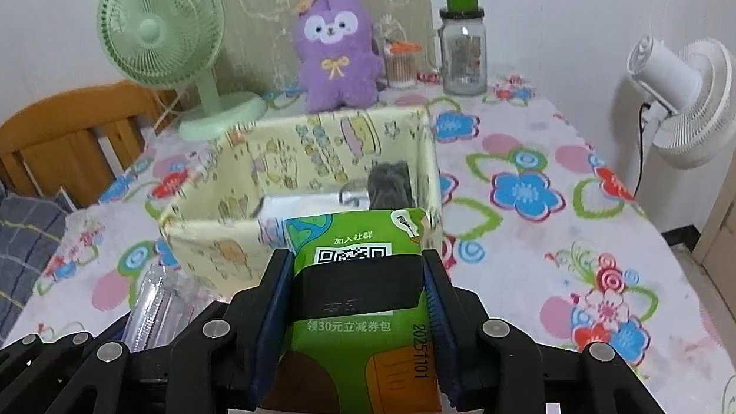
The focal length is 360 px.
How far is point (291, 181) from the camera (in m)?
0.370
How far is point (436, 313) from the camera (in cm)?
8.8
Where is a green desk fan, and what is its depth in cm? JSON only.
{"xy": [159, 20], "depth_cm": 42.3}
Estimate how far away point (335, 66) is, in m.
0.557
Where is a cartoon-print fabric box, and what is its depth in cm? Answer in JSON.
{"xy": [212, 228], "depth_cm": 21.9}
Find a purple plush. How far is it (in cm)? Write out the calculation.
Pixel: (340, 68)
Edge pixels: (298, 55), (371, 45)
Apparent span = √((371 - 298)² + (55 - 45)²) = 74 px
Physical span ≈ 12.3 cm
Distance = focal length × physical span / apparent span = 360 × 12.3 / 74 = 59.8 cm
